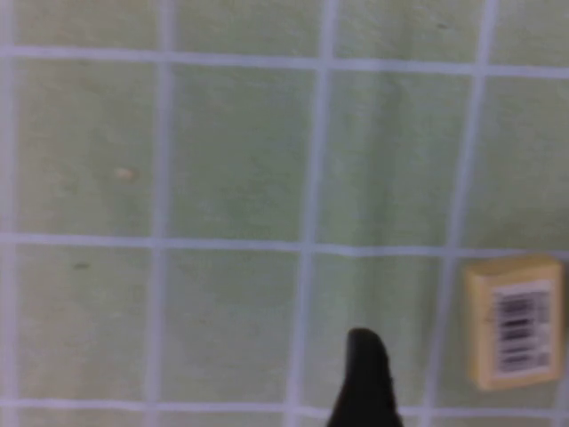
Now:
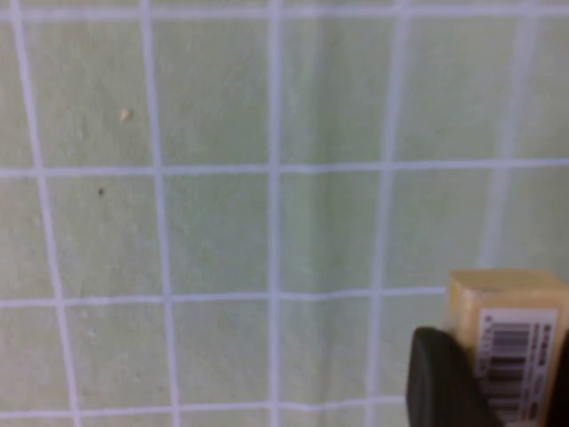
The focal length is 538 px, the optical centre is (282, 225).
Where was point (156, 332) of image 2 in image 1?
out of view
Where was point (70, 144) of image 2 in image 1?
[50, 204]
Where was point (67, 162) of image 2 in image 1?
[44, 226]
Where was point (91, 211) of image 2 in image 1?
[69, 288]
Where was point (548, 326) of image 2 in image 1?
moved
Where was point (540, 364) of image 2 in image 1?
moved
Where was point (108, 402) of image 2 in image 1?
out of view
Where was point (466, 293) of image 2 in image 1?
moved
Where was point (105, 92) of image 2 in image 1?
[100, 143]
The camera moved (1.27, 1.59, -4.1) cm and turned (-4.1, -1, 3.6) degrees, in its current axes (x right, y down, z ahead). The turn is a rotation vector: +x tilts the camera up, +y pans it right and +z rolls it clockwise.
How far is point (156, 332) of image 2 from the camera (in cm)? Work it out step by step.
In image 1: out of view, so can't triangulate
Depth by eye ≈ 21.5 cm
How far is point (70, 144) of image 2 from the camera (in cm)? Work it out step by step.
In image 1: (50, 204)
Lens distortion: small
Without the rotation = (50, 204) rotated by (4.1, 1, -3.6) degrees = (58, 180)
Disparity in y = 180 − 144 = 36 px
Pixels from centre = 180 − 225 = -45 px
Depth = (focal length × move down − pixels from centre × move ahead) ÷ disparity = (538 × 1.59 − (-45) × (-4.1)) ÷ 36 = (855.42 − 184.5) ÷ 36 = 670.92 ÷ 36 = 18.6 cm
